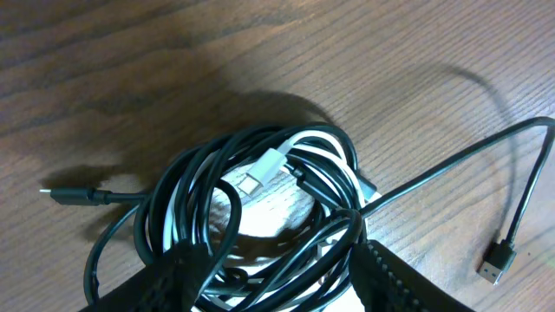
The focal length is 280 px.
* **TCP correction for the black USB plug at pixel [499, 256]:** Right by 173 mm, then down by 94 mm
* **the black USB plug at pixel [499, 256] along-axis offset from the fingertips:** 91 mm
